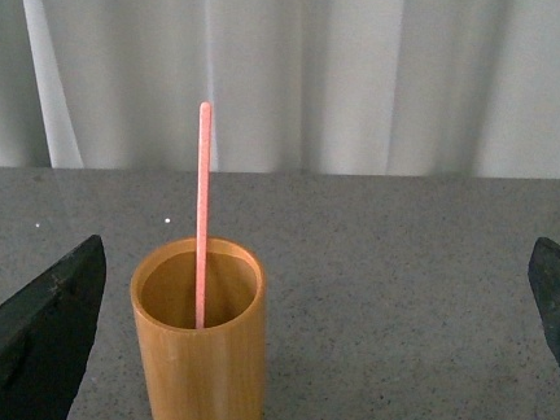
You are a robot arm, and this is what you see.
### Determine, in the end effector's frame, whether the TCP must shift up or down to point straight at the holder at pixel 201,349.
Down

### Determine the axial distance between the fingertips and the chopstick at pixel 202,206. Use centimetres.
Approximately 19.1 centimetres

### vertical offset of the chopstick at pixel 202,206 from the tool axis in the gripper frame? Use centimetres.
13.9 centimetres down

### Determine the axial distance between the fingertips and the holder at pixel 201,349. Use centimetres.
Approximately 11.2 centimetres

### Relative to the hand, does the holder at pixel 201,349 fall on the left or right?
Left

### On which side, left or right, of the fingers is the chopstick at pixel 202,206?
Left

